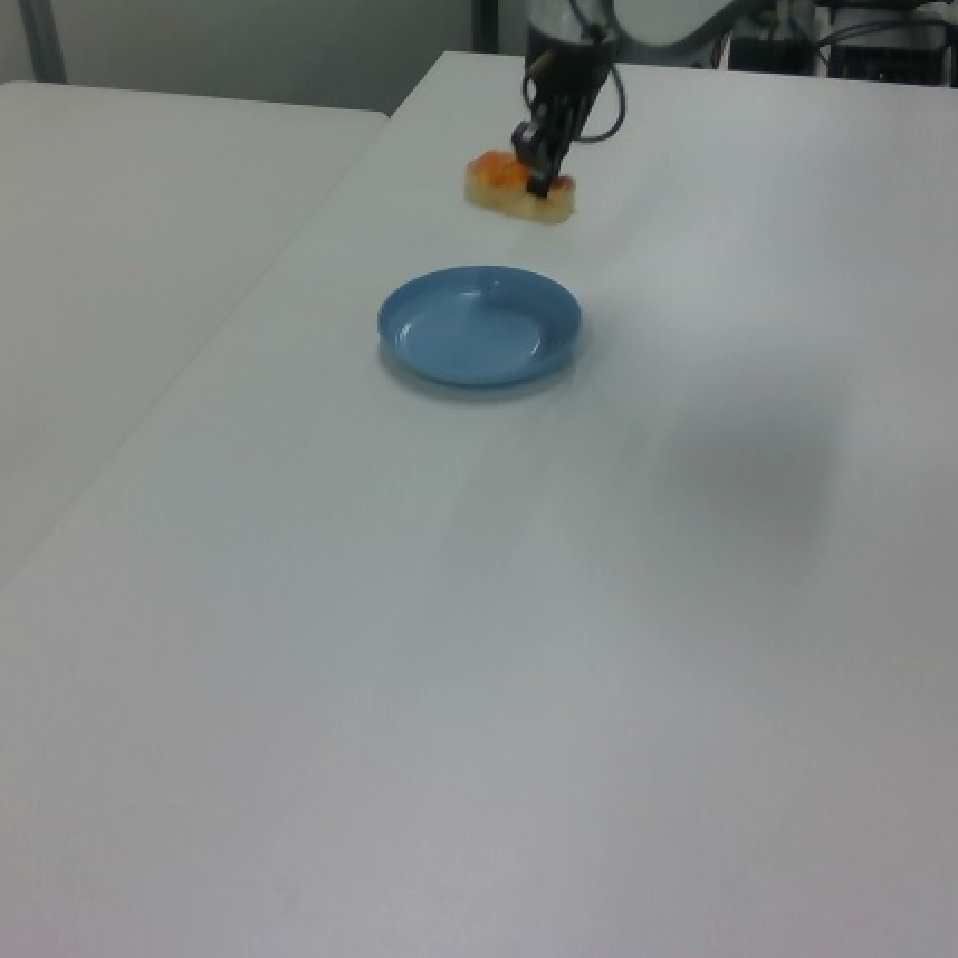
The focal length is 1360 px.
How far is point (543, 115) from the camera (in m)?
1.187
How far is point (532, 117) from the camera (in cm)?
118.9
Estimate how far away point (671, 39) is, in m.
0.988
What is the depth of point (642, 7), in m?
0.978
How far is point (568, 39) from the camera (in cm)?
112.2
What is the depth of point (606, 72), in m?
1.169
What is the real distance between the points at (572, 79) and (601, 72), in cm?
2.8
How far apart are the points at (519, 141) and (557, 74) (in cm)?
6.6
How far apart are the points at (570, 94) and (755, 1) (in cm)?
23.3
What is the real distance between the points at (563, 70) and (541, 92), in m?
0.032
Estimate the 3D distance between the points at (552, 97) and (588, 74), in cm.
3.6
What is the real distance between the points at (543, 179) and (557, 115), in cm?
8.2
